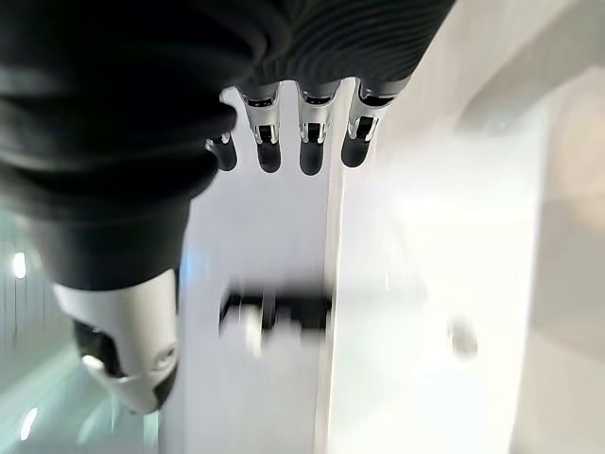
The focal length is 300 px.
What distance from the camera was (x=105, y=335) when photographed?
6.7 cm

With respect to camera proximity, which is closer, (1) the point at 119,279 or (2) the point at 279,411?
(1) the point at 119,279

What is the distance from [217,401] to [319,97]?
61.7 cm

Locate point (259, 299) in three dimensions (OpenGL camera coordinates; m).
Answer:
(-0.045, -0.091, -0.473)

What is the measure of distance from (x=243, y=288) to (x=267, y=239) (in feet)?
0.338

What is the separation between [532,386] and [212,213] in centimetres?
49.1

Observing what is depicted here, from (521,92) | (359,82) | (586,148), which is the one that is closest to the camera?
(359,82)

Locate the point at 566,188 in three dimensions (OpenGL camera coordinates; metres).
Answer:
(0.160, 0.030, -0.172)

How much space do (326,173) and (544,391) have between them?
0.433 m

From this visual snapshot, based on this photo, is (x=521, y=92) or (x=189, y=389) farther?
(x=189, y=389)

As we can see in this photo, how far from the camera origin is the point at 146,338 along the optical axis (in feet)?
0.235

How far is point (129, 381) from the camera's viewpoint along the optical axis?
76mm

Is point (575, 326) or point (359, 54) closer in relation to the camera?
point (359, 54)

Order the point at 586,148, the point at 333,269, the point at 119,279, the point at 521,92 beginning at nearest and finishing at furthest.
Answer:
the point at 119,279, the point at 586,148, the point at 521,92, the point at 333,269

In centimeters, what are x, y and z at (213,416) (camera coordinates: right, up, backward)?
(-14.8, -34.6, -59.8)

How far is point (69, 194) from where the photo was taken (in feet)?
0.172

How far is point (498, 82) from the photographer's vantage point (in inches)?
8.34

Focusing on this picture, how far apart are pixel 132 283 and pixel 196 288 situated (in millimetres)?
533

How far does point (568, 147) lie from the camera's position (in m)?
0.169

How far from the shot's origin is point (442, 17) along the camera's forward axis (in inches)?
2.96

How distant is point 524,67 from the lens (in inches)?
7.50

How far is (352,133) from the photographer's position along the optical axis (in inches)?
6.13

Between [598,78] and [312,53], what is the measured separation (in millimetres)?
172
